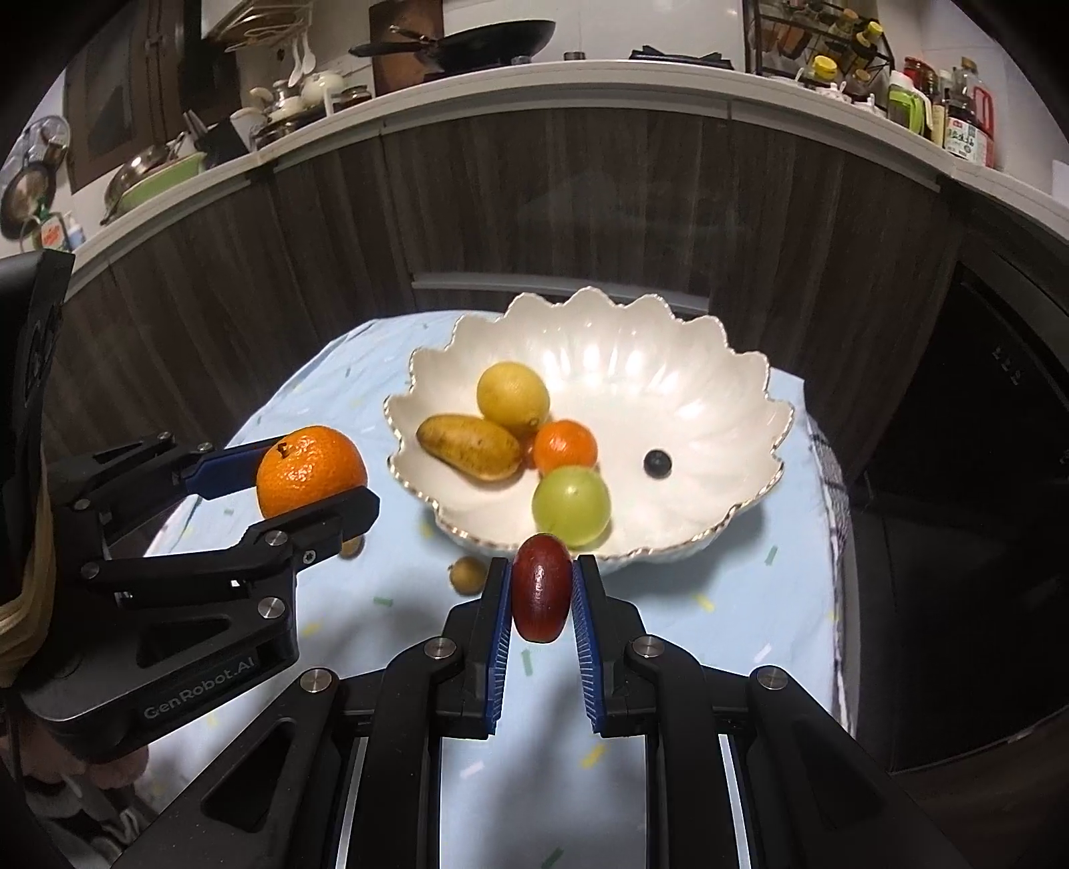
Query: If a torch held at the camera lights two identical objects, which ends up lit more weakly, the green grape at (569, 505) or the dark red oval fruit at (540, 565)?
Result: the green grape
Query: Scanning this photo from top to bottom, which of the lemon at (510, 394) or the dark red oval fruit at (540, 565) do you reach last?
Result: the dark red oval fruit
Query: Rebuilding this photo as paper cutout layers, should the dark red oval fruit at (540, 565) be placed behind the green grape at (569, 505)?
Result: no
